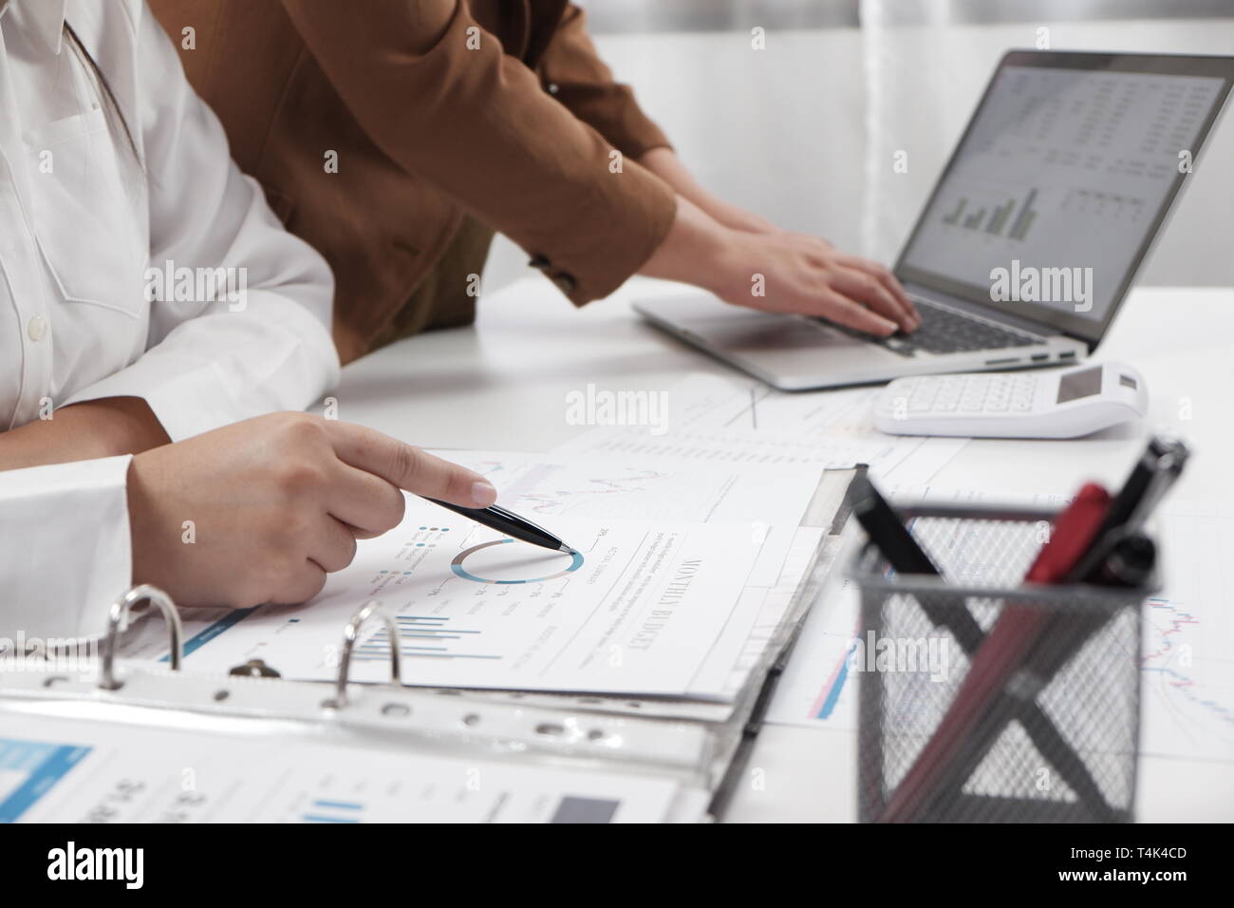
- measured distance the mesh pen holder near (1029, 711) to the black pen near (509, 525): 10.8in
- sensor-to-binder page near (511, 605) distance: 30.0in
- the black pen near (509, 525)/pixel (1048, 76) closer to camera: the black pen near (509, 525)
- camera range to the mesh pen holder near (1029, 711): 23.9in
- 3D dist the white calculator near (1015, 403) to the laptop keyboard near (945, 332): 7.2in
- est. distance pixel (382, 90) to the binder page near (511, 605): 15.9in
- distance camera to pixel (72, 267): 37.0in
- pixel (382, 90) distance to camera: 41.4in
